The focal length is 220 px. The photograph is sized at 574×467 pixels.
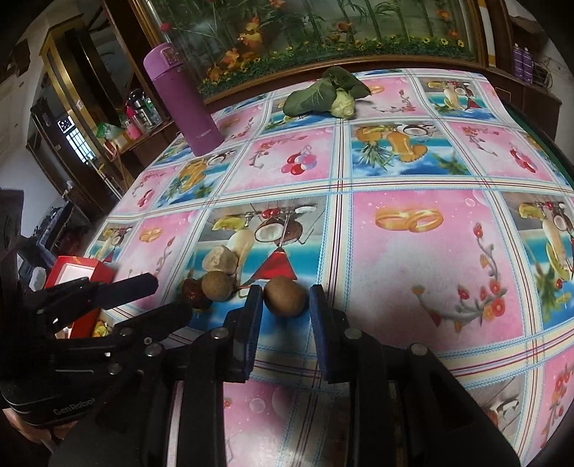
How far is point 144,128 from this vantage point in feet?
4.37

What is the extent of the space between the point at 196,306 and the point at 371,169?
19.0 centimetres

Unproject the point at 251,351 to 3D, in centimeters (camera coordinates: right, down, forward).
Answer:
(-1.3, 4.4, 7.6)

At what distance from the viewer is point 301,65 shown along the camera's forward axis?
90.1 cm

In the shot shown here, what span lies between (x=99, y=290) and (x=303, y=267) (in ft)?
0.50

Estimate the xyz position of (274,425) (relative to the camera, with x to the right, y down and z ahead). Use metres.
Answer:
(-0.005, 0.102, 0.087)

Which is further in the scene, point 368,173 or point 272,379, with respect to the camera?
point 368,173

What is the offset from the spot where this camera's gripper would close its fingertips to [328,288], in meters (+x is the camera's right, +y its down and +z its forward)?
(0.026, -0.004, 0.004)

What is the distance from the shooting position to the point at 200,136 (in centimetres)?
33.7

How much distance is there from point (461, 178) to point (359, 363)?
187 mm

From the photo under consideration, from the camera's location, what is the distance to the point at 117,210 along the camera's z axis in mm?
348

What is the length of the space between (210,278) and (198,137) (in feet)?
0.97

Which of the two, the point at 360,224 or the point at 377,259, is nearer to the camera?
the point at 377,259

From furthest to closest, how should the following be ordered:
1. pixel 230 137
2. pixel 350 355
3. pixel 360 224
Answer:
pixel 230 137 > pixel 360 224 > pixel 350 355

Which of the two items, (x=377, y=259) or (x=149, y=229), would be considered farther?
(x=149, y=229)

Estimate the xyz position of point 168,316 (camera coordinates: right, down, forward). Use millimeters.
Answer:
(-66, 45, 108)

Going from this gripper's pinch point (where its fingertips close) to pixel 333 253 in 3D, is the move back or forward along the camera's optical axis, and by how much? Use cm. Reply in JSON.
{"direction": "forward", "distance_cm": 1.9}

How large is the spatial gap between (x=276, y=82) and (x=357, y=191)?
1.10 metres

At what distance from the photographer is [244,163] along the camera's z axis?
0.914 feet

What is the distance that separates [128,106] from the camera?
1.29 meters

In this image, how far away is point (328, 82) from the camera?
26.0 cm

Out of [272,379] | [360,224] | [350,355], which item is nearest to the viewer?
[350,355]

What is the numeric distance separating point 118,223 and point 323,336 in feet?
1.33

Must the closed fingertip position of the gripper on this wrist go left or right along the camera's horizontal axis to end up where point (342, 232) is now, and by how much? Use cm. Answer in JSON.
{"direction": "right", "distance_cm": 4.1}

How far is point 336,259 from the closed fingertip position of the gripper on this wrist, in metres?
0.04

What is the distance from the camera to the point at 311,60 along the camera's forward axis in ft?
2.86

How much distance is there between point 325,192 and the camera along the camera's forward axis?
188mm
